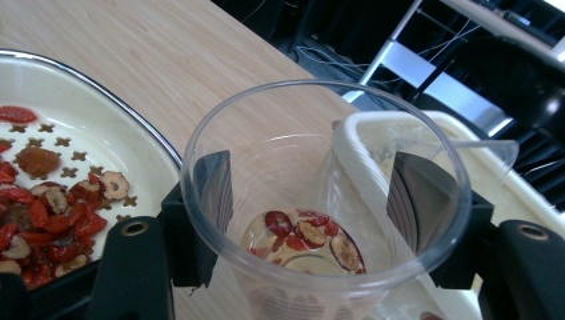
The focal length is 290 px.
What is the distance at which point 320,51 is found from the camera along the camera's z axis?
212.6 cm

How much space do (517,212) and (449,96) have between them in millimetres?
1711

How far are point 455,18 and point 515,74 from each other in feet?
3.387

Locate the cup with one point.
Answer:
(327, 220)

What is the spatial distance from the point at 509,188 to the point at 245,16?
168.3cm

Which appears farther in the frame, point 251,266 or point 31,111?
point 31,111

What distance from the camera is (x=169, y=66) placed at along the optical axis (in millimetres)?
393

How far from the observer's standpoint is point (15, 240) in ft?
0.336

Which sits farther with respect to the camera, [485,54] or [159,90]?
[485,54]

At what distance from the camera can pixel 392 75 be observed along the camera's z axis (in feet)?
6.470

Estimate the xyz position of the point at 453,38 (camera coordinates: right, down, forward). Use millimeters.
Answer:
(955, -677, 1599)

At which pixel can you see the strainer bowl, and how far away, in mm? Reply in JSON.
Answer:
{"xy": [100, 127], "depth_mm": 155}

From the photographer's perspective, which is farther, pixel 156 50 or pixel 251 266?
pixel 156 50

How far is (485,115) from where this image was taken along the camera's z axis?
5.304 feet

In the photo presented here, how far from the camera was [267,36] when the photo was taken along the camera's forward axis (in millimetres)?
1661

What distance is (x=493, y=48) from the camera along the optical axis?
0.742m

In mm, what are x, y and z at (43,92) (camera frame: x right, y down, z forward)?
(-124, -35, 149)

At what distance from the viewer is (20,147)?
14.1 cm

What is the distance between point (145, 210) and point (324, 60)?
2065 mm
